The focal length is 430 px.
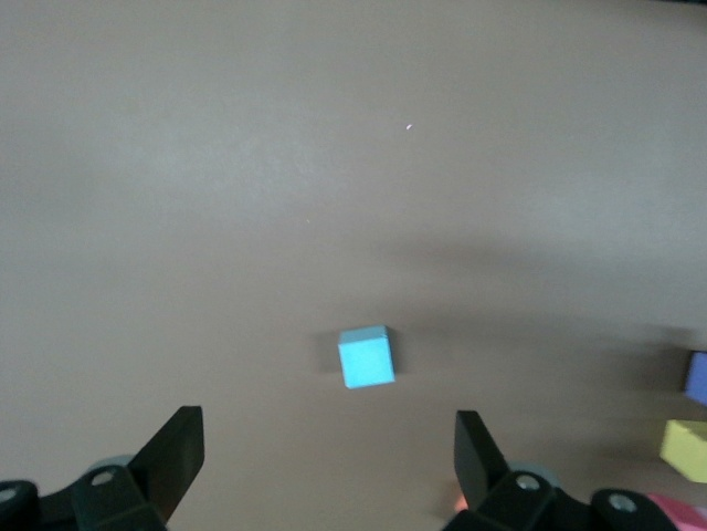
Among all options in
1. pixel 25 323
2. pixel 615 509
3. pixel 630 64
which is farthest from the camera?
pixel 25 323

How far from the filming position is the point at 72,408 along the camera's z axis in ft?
2.06

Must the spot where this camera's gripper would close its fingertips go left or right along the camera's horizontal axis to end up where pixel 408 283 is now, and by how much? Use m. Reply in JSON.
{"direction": "right", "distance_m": 0.081}

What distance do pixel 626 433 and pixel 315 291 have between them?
0.49m

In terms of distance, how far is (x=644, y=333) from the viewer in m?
0.59

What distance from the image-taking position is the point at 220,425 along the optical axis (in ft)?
2.06

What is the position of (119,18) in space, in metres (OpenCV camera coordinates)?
(-0.307, -0.326, 0.549)

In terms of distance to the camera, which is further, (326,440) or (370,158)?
(326,440)

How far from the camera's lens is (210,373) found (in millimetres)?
617

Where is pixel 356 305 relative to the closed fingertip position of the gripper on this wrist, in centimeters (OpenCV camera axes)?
(0.9, -1.3, 43.3)

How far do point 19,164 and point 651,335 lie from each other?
2.962 feet

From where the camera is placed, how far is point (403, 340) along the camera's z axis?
1.979 ft

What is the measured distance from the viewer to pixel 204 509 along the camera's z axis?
64.9cm

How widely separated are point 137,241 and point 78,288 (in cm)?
11.1

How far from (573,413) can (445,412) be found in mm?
185

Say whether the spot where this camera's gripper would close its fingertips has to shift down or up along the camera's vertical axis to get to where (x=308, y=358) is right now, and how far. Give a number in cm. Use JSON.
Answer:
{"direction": "down", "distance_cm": 6.4}

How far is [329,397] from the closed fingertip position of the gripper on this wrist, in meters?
0.47

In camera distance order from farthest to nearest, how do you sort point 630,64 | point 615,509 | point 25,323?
point 25,323 → point 630,64 → point 615,509

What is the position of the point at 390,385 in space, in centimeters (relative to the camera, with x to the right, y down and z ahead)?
(4.8, 16.5, 61.3)

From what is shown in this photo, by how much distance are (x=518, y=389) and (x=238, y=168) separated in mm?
498

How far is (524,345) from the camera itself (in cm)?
60.0

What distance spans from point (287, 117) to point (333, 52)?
3.97 inches

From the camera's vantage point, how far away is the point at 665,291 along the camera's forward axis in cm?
58.4

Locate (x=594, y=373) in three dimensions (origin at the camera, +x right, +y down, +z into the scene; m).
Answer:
(0.338, 0.146, 0.604)

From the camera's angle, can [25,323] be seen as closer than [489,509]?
No

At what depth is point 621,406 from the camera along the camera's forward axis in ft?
2.00

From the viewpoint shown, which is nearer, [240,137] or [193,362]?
[240,137]
